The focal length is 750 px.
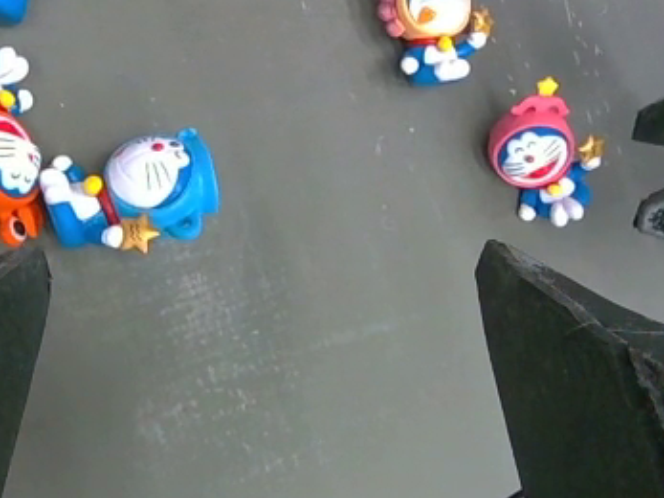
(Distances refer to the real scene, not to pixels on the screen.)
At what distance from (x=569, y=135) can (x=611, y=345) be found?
18.7 centimetres

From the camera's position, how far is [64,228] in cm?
19.0

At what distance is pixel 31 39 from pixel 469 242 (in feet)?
0.55

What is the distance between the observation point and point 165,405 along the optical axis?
0.21 meters

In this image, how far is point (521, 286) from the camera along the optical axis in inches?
5.10

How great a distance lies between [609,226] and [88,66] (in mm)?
217

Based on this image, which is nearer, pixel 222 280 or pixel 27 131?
pixel 27 131

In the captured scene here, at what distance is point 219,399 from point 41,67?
0.11 m

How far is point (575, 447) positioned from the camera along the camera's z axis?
11.1cm

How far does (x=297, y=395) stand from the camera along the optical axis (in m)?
0.24

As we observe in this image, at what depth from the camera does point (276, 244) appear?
0.24m

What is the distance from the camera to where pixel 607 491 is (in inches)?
4.01

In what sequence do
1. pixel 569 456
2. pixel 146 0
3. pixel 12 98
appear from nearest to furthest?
pixel 569 456
pixel 12 98
pixel 146 0

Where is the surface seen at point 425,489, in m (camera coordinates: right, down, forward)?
(0.030, 0.077, 0.257)

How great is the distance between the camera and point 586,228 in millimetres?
312

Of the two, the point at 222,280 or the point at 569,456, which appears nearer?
the point at 569,456

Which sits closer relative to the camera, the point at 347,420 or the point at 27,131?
the point at 27,131

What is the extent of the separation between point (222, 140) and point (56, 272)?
0.218 ft

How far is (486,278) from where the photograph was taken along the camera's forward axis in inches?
5.92

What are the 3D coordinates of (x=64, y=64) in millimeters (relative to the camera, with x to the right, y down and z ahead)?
(-79, -54, 211)

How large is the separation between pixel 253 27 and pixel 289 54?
16 mm

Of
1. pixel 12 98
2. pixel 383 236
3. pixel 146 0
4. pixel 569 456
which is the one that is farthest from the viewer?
pixel 383 236

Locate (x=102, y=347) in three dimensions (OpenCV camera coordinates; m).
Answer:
(-0.064, 0.028, 0.208)
